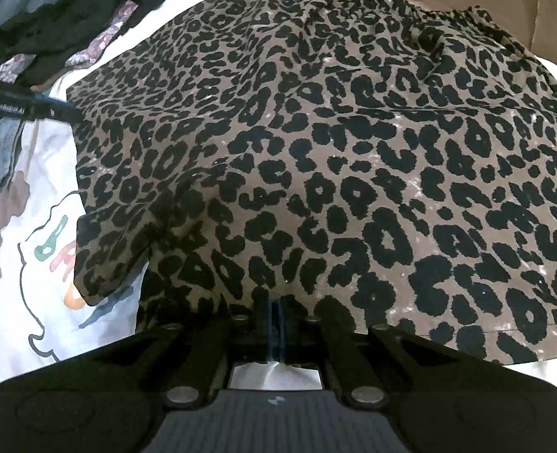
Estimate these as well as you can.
Q: In this picture, how far from the camera is the spot at pixel (190, 38) in meters?
A: 0.320
Q: Which sits further from the lens, the spot at pixel (418, 247) or the white bed sheet at pixel (44, 289)?
A: white bed sheet at pixel (44, 289)
Q: The spot at pixel (533, 153) from the spot at pixel (213, 345), distance in meters?
A: 0.234
Q: Say which is more distant from the camera: the spot at pixel (126, 143) or the leopard-print skirt at pixel (345, 145).
A: spot at pixel (126, 143)
Q: Does the spot at pixel (213, 345) lie farther from the camera than the spot at pixel (473, 205)? Write 1 for yes and 0 for no.
A: 0
Q: How far back from the lens is the spot at pixel (533, 153) in meters?
A: 0.167
Q: How far off is the spot at pixel (33, 362) from whoever took this picture in meters?
A: 0.165
